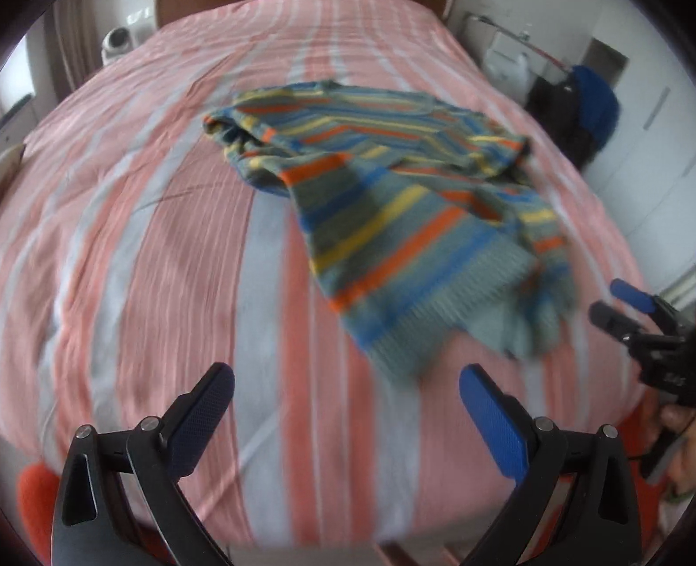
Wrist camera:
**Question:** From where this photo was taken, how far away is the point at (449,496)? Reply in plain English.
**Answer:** 117 mm or so.

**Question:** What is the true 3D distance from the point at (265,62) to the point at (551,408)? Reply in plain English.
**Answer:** 673 mm

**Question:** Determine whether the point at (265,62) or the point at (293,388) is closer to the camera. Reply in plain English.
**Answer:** That's the point at (293,388).

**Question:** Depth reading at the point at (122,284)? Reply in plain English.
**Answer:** 144 mm or so.

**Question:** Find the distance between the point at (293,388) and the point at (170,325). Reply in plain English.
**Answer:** Straight line: 85 mm.

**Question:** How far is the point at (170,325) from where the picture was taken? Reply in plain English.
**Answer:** Its depth is about 139 mm.

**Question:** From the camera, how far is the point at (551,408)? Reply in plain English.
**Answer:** Depth: 153 mm.

